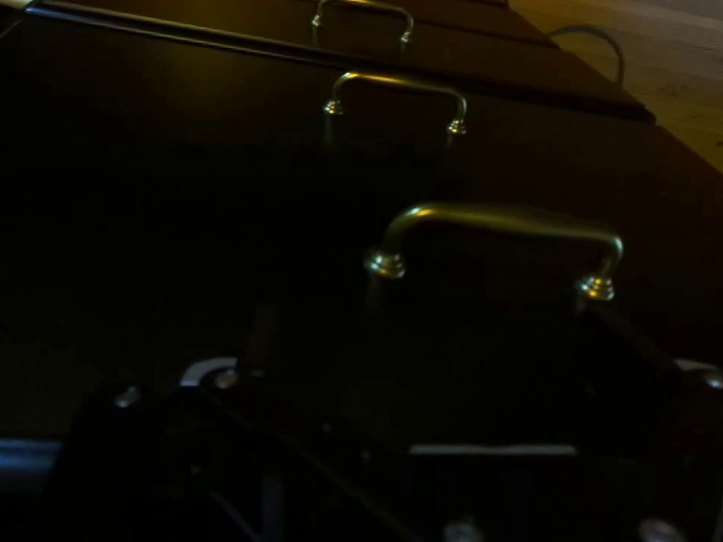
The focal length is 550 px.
**Question:** Distance from camera: which is greater, the spot at 676,43 or the spot at 334,498?
**Answer:** the spot at 676,43

**Question:** Work out how far the spot at 676,43 is from the spot at 657,370. Write numbers in words.
**Answer:** one hundred forty-seven centimetres

**Question:** 62 centimetres — is the spot at 692,47 closer than that to the camera? (Y/N)
**Answer:** N

**Question:** Estimate how far from the lens the spot at 657,370 is. Write numbers in words.
**Answer:** thirteen centimetres

**Question:** Tell me the distance from the camera to the spot at 616,38. Write numbers in words.
**Answer:** one hundred twenty-nine centimetres

**Question:** How far back from the lens is the spot at 565,30? Write numbers in words.
**Answer:** one hundred twenty-six centimetres

**Question:** Are the camera and the spot at 677,454 more than 18 centimetres apart? (Y/N)
**Answer:** N

